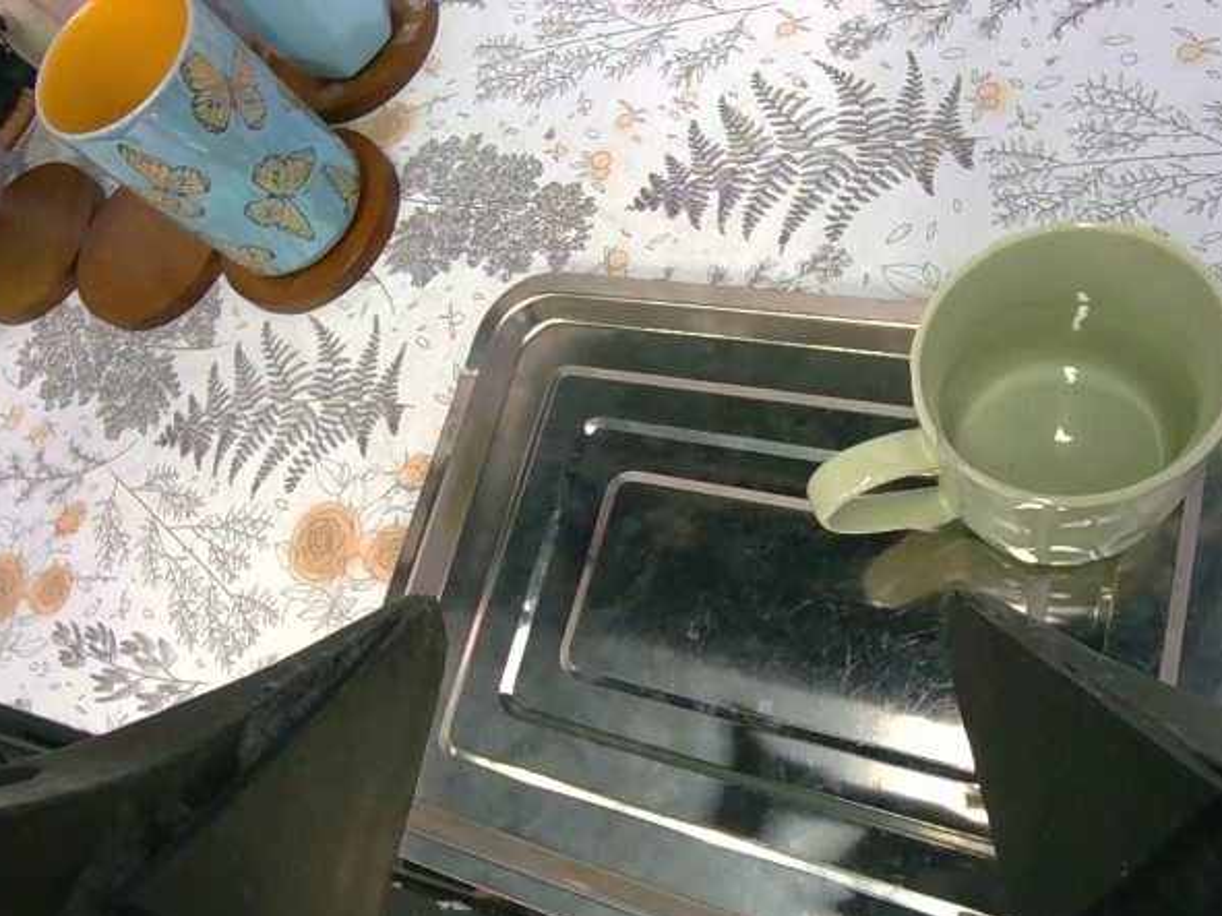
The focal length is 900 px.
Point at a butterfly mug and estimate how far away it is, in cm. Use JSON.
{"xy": [164, 102], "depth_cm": 35.8}
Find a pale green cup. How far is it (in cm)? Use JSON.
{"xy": [1082, 342], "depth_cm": 31.0}
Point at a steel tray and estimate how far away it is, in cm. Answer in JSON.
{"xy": [693, 786], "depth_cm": 33.5}
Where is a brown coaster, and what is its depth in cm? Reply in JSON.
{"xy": [286, 294], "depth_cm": 46.6}
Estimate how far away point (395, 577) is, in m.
0.40
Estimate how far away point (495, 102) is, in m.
0.47
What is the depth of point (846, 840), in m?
0.31
